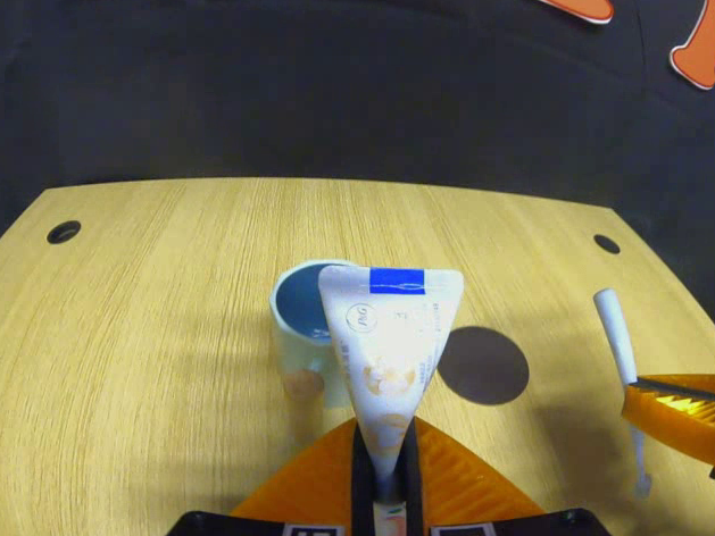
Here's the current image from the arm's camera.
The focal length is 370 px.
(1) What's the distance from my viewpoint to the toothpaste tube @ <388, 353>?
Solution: 11.5 centimetres
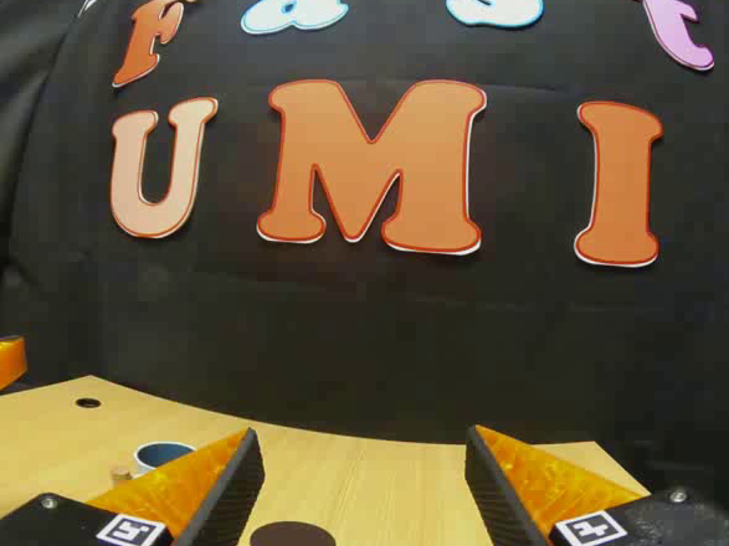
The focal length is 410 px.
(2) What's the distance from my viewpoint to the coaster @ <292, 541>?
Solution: 34.2 centimetres
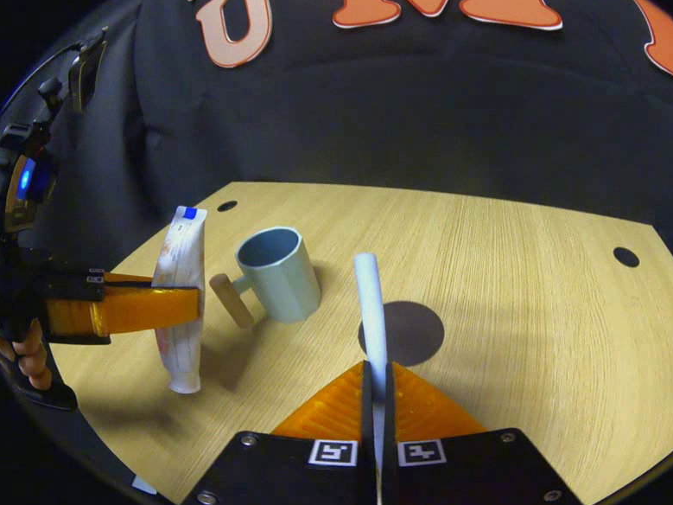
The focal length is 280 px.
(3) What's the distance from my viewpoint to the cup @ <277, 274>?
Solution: 29.6 centimetres
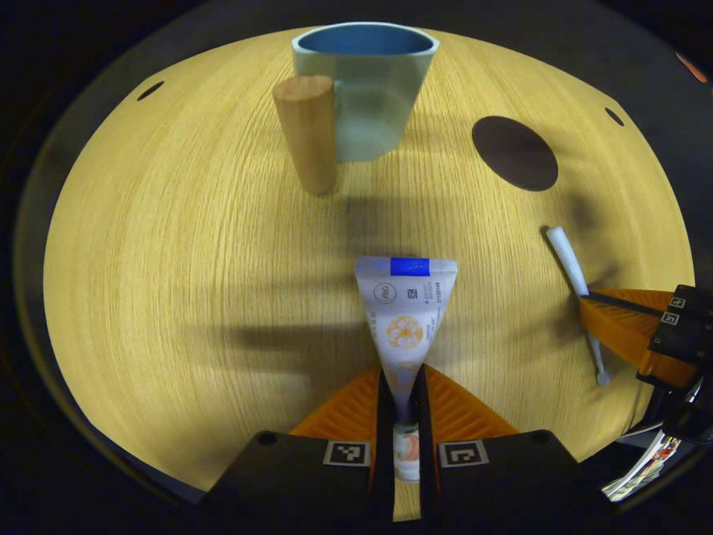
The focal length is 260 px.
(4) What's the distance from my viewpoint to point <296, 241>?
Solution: 16.3 centimetres
